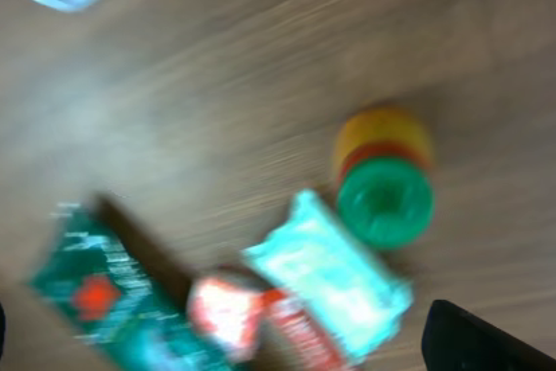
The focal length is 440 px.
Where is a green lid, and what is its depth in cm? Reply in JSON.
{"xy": [386, 203], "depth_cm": 24.7}
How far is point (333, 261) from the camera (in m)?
0.339
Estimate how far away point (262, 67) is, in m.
0.356
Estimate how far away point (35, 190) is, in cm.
45.9
